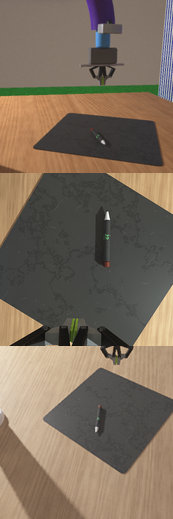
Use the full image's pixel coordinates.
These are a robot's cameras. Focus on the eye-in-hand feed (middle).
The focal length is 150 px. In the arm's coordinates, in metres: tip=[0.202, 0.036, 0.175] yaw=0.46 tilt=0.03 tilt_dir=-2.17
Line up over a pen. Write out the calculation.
Pen: pixel (106, 240)
Where the gripper would land: (81, 290)
Gap right in the picture ~ 0.042 m
Gap up in the picture ~ 0.089 m
Picture right, in the arm's axes = (cos(yaw), sin(yaw)) = (cos(0.46), sin(0.46)) = (0.896, 0.444)
Picture up, in the arm's axes = (-sin(yaw), cos(yaw)) = (-0.444, 0.896)
Move = gap right * picture right + gap up * picture up = 0.042 * (0.896, 0.444) + 0.089 * (-0.444, 0.896) = (-0.002, 0.098) m
New position = tip + move = (0.202, 0.036) + (-0.002, 0.098) = (0.200, 0.134) m
Distance to move = sqrt((-0.002)**2 + 0.098**2) = 0.098 m
Lined up before moving (within 0.02 m)? 0.098 >= 0.02, so no
